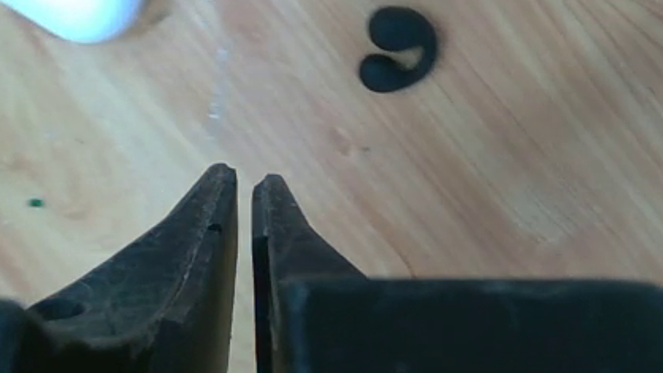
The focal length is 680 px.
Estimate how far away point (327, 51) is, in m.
0.215
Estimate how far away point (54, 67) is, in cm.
23.8
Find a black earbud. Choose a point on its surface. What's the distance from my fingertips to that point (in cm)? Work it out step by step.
Where the fingertips would meet: at (243, 182), depth: about 14.9 cm
Black earbud: at (402, 30), depth: about 19.9 cm
Forward = object depth - fingertip depth = 19.9 - 14.9 = 5.0 cm
Right of the fingertips: about 4.4 cm
Down from the fingertips: about -3.8 cm
Straight-line distance = sqrt(forward^2 + right^2 + down^2) = sqrt(5.0^2 + 4.4^2 + (-3.8)^2) = 7.7 cm
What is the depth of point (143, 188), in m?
0.242
